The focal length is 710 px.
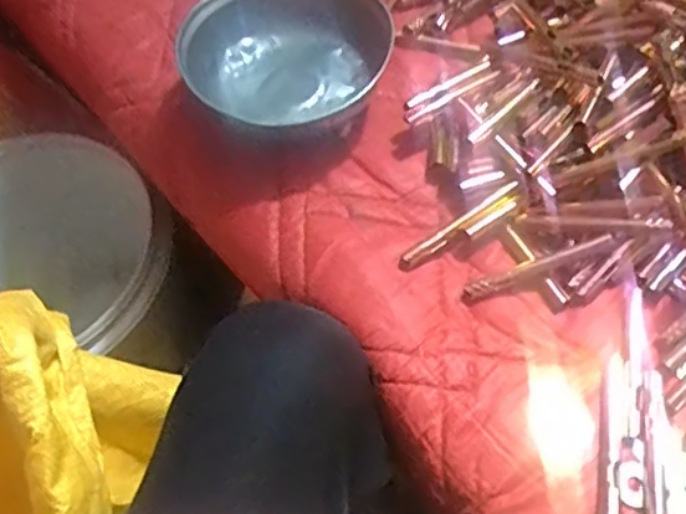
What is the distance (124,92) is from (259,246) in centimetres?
19.4

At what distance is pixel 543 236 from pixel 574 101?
0.286 feet

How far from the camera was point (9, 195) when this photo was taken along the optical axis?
81.2 centimetres

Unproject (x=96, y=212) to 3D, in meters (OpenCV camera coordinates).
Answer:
(-0.315, -0.056, 0.918)

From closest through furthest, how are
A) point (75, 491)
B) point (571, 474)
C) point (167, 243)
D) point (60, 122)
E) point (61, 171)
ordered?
1. point (571, 474)
2. point (75, 491)
3. point (167, 243)
4. point (61, 171)
5. point (60, 122)

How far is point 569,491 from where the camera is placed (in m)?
0.354

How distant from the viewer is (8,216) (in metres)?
0.836

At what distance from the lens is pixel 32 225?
2.845ft

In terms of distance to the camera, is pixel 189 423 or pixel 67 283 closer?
pixel 189 423

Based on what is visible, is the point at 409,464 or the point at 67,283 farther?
the point at 67,283

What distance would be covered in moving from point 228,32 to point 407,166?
16.5 cm

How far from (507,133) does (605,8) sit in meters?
0.119

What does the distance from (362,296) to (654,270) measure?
0.565ft

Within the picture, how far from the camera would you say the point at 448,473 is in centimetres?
37.5

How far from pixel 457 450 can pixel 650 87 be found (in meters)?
0.246

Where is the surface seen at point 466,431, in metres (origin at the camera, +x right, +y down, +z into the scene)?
(0.067, 0.094, 0.378)

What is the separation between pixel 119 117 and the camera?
0.562 metres

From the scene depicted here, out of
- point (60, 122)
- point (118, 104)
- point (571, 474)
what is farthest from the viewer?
point (60, 122)

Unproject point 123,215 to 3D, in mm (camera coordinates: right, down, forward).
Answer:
(-289, -55, 946)

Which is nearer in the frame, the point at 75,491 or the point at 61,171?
the point at 75,491

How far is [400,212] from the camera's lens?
0.458m

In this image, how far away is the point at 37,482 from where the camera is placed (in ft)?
1.322

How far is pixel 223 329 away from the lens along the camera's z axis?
1.258ft
